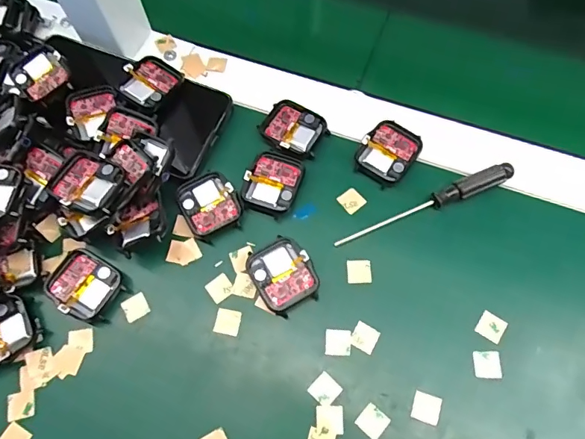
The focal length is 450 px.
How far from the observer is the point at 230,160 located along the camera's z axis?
0.328m

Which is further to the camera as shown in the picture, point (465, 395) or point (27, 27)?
point (27, 27)

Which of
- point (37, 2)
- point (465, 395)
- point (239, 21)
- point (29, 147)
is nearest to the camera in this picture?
point (465, 395)

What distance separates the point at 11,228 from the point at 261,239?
6.15 inches

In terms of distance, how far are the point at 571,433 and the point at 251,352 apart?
0.631 ft

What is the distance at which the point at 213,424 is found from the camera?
26.8 centimetres

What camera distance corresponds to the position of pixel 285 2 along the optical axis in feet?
2.322

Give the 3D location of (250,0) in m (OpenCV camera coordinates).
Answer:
(-0.060, -0.312, 0.644)

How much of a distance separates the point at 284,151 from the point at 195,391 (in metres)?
0.170

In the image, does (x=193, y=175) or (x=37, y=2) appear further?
(x=37, y=2)

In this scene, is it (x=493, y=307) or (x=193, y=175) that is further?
(x=193, y=175)

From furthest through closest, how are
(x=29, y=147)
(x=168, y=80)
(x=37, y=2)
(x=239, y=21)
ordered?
(x=239, y=21) > (x=37, y=2) > (x=168, y=80) > (x=29, y=147)

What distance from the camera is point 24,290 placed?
29.6 cm

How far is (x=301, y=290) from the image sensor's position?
28.9 cm

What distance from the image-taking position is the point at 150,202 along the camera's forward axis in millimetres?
298

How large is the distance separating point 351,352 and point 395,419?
0.045 m

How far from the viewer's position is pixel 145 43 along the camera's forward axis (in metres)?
0.371

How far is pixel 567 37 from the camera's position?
79.9 centimetres

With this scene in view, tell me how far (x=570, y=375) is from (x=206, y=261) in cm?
23.8

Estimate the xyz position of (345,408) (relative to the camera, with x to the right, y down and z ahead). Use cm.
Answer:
(3.1, 11.2, 26.9)

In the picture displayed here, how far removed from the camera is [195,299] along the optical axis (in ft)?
0.964

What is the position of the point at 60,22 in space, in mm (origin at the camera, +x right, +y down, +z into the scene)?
(-198, -168, 386)

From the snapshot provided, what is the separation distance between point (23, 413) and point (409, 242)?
10.36 inches
